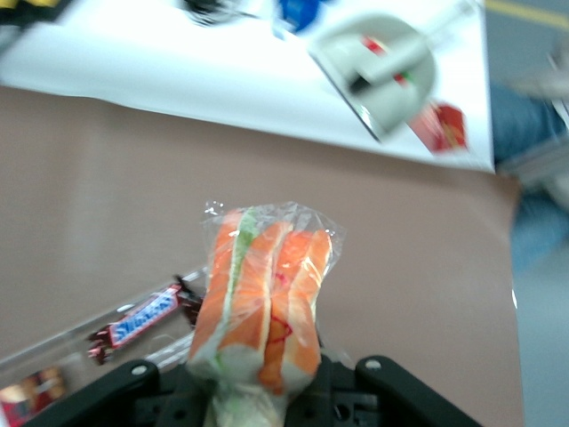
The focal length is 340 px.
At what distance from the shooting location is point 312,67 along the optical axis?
0.64 metres

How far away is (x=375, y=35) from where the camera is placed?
2.213 ft

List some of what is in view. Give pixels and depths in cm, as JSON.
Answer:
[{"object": "sandwich", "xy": [262, 302], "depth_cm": 10.6}]

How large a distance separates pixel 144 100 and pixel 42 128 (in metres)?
0.15

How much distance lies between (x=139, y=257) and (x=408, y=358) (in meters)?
0.44

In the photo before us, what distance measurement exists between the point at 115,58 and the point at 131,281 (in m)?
0.37

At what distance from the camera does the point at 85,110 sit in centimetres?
53.0

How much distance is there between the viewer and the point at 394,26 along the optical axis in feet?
2.26

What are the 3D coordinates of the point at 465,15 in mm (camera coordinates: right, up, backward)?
(392, 439, -750)

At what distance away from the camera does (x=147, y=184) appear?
1.709 ft

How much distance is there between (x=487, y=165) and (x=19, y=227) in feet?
2.60

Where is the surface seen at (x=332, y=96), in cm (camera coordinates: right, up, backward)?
(8.2, 21.6, -62.9)

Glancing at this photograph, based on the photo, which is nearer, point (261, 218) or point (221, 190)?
point (261, 218)

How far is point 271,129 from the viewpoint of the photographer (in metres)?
0.59

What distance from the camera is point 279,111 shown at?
598 millimetres

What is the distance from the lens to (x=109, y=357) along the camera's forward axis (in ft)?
1.39

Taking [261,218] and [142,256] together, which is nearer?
[261,218]

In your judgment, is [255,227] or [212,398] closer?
[212,398]
